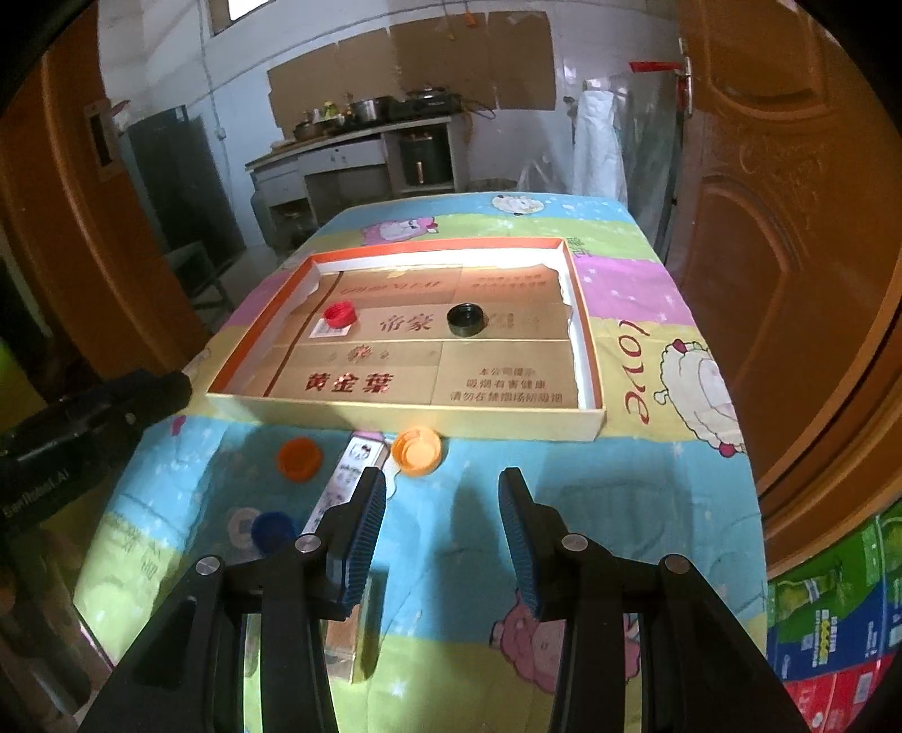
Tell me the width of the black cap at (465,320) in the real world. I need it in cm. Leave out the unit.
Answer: 3.1
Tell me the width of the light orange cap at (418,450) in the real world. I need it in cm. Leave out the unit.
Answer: 3.3
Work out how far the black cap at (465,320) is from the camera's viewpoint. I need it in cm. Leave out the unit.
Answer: 27.6
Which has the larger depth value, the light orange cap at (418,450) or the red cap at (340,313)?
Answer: red cap
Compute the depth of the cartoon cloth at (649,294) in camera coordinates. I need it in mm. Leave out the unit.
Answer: 305
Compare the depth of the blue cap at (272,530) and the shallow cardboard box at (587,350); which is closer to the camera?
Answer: blue cap
